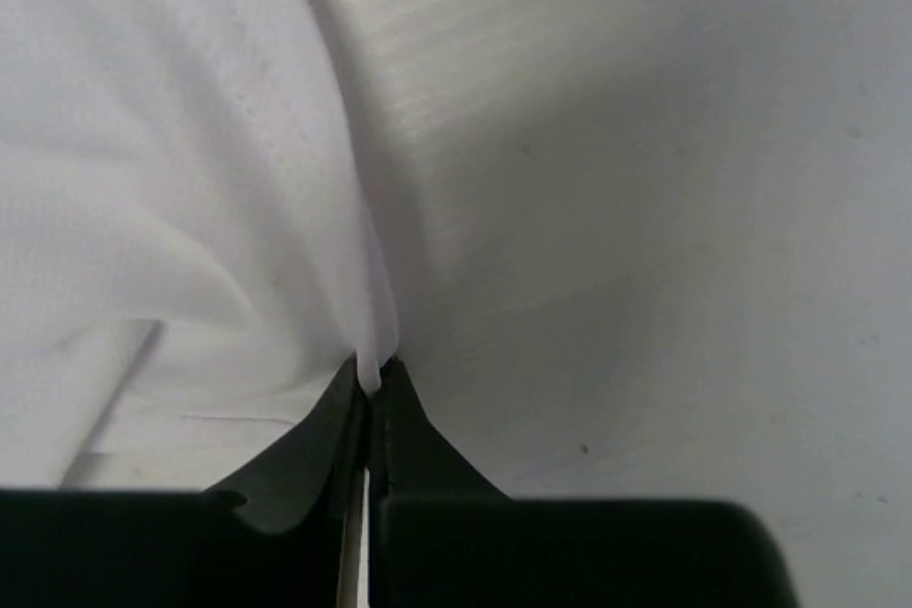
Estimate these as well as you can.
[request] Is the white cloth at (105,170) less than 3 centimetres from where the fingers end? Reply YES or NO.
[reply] NO
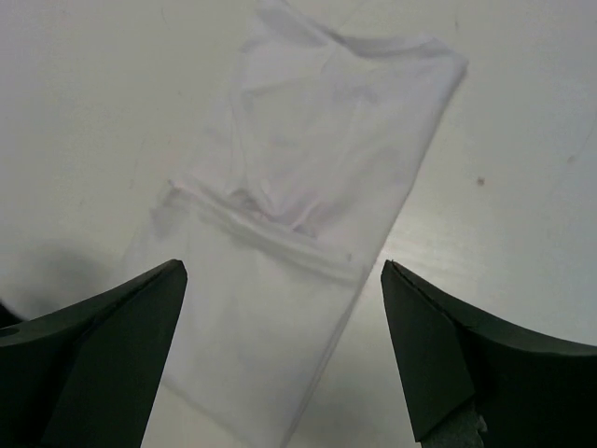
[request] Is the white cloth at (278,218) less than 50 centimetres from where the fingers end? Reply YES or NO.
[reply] YES
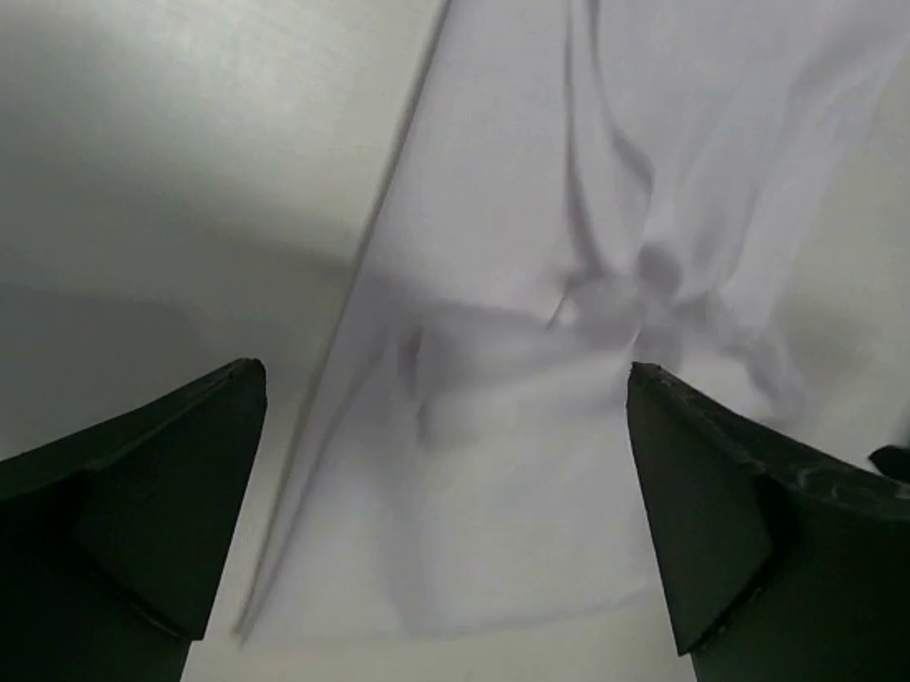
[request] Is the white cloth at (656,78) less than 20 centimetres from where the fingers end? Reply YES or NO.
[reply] YES
